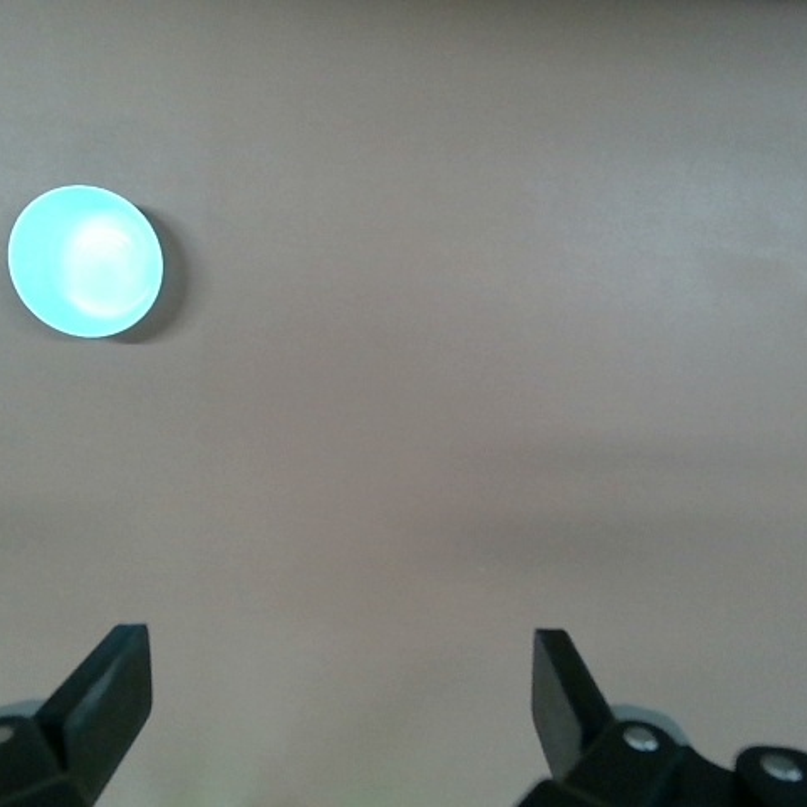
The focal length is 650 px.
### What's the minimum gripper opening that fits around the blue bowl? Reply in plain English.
Approximately 12.4 cm.

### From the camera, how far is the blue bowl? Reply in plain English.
It's roughly 55.9 cm from the lens.

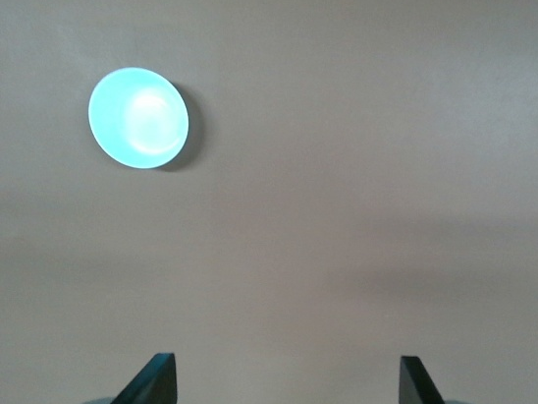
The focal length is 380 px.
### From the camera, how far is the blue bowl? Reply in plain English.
It's roughly 50.7 cm from the lens.

